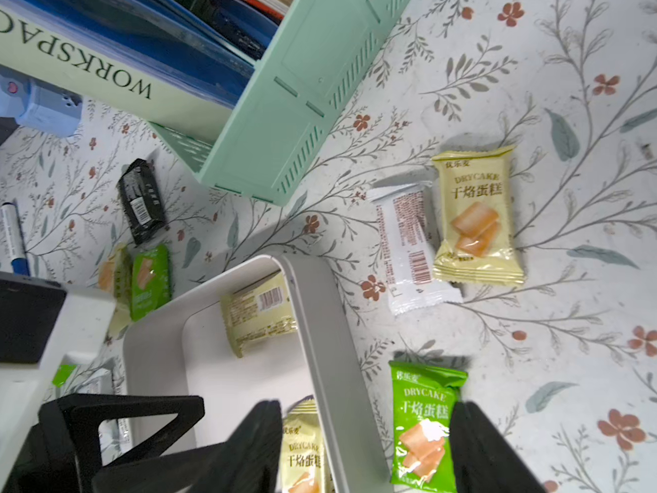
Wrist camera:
Q1. Where along the depth axis is the white cookie located at (410, 249), counting from the camera? A rough figure will do. Tell me briefly.
A1. About 23 cm.

Q2. Which is the far one, the spot at pixel (400, 149) or the green cookie located at (422, 432)? Answer in a sentence.
A2. The spot at pixel (400, 149) is the more distant one.

Q3. Where along the depth axis is the yellow cookie located at (476, 218), counting from the camera? A rough figure will do. Tell me briefly.
A3. Close to 21 cm.

Q4. Hey, which is nearer the camera, the spot at pixel (602, 436) or the spot at pixel (509, 38)? Answer in a sentence.
A4. Pretty sure it's the spot at pixel (602, 436).

Q5. Distance of the white cookie located at (410, 249) relative to the spot at pixel (400, 149)? A rough figure will do. Answer in a sentence.
A5. I get 8 cm.

Q6. Could you figure out which of the spot at pixel (450, 263) and the spot at pixel (245, 253) is farther away? Answer in a sentence.
A6. The spot at pixel (245, 253) is farther.

Q7. Which one's further back, the spot at pixel (195, 283) or the spot at pixel (571, 7)? Answer in a sentence.
A7. The spot at pixel (195, 283) is deeper.

